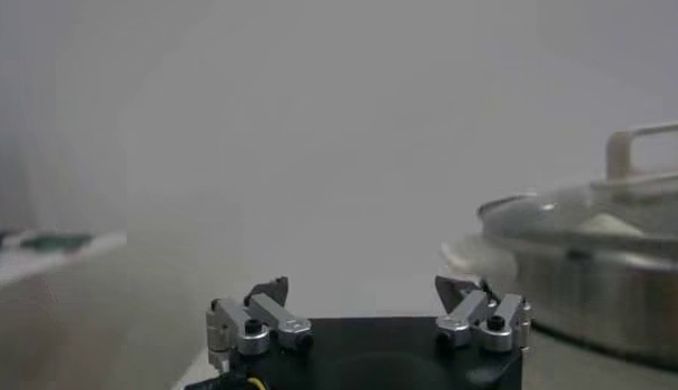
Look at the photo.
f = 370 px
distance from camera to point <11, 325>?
about 67.9 centimeters
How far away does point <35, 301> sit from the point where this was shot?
about 67.4 centimeters
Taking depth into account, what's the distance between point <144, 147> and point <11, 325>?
about 42.0 centimeters
